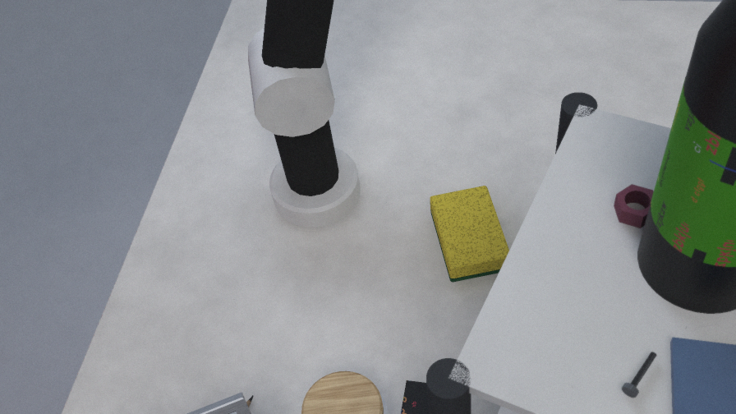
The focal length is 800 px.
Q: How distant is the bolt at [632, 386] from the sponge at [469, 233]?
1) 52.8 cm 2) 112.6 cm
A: 1
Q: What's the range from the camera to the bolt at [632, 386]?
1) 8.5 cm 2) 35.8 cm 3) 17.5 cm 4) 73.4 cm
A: 2
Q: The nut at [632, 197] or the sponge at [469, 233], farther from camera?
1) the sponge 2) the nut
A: 1
